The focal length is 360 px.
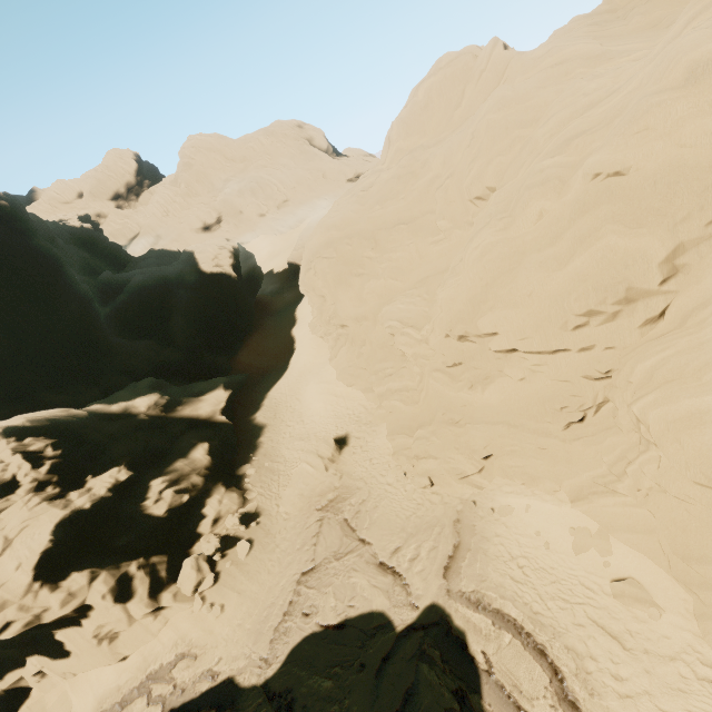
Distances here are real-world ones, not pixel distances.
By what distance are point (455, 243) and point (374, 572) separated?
53.2 feet

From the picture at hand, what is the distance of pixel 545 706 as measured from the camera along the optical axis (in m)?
9.96

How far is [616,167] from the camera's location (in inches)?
372

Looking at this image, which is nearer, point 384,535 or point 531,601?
point 531,601

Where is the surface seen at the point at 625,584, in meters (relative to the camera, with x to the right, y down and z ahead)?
(8.18, 6.93, 10.80)

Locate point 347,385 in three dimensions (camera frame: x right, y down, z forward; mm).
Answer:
(-636, 2249, 27156)

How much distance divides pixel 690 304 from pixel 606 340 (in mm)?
2158

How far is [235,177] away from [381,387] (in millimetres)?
73330

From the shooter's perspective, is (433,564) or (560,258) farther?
(433,564)

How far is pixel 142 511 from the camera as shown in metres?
18.9

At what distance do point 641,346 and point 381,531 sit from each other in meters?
12.6

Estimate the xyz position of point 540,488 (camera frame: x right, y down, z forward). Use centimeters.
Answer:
(717, 518, 1387)

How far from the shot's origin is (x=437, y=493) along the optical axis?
16672 millimetres

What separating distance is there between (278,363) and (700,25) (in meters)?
34.2

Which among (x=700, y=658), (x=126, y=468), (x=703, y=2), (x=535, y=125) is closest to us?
(x=700, y=658)

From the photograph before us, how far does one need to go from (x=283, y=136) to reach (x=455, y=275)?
7530 centimetres

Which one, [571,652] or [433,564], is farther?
[433,564]

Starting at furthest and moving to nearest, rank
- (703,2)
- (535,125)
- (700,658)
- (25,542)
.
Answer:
(25,542) > (535,125) > (703,2) > (700,658)

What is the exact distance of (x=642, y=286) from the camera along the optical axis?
9445mm

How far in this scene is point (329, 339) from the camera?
2981 cm

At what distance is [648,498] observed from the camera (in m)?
9.69

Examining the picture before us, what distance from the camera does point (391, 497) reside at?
58.1 ft

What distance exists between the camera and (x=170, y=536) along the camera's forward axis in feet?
62.1
